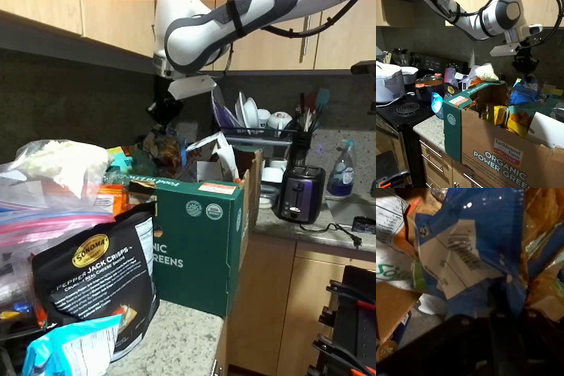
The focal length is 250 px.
1. Depth of the spot at pixel column 405, row 228 from the viewer? Answer in m. Leave out the unit.
0.519
2. Quick one: depth of the spot at pixel column 379, row 353? Answer in m. Leave out the unit.
0.644
3. Would you say the spot at pixel column 383, row 355 or the spot at pixel column 441, row 197 is farther from the camera?
spot at pixel column 383, row 355
4. What's the camera depth reading for the spot at pixel column 402, row 268? Answer in m. Leave out the unit.
0.292
5. Say whether the spot at pixel column 400, row 320 is located less than 0.2 meters from the camera that shot this.
No.
6. depth from camera for the spot at pixel column 495, row 310
Answer in m. Leave out the unit.
0.135
7. Tell me the distance between the spot at pixel column 383, row 355 and the spot at pixel column 402, row 268. Answer in m. Leave out the unit.
0.441
